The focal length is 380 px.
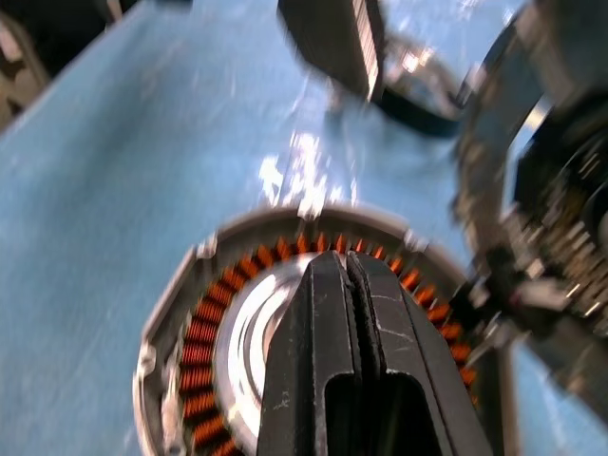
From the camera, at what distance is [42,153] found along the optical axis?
0.164 metres

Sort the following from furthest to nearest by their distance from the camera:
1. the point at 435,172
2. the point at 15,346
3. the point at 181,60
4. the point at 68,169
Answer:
the point at 181,60
the point at 435,172
the point at 68,169
the point at 15,346

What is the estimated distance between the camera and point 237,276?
11.2 cm

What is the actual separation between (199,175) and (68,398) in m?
0.097

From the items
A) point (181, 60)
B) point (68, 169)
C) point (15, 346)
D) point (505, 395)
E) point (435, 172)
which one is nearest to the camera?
point (505, 395)

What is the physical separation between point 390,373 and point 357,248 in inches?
2.63

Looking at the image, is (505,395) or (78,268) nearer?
(505,395)

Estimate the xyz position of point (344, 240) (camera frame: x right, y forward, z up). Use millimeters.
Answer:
(15, 122, -4)

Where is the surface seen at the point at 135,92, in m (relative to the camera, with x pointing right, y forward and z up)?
(-0.086, 0.198, 0.073)

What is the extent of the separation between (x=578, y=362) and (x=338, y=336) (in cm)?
5.6

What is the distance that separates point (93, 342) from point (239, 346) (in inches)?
2.04

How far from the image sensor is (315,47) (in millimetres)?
88

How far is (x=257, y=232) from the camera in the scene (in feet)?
0.384

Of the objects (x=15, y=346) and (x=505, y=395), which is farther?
(x=15, y=346)

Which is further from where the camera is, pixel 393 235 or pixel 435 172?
pixel 435 172

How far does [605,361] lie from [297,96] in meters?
0.182

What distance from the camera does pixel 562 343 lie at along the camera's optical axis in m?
0.082

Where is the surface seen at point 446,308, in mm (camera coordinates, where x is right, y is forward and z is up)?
(44, 111, -23)

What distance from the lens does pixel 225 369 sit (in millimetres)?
97

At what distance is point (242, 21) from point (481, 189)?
23.2 cm

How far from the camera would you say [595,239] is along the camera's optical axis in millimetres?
74

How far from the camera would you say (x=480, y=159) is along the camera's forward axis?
0.090m

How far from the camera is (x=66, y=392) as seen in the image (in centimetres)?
10.7
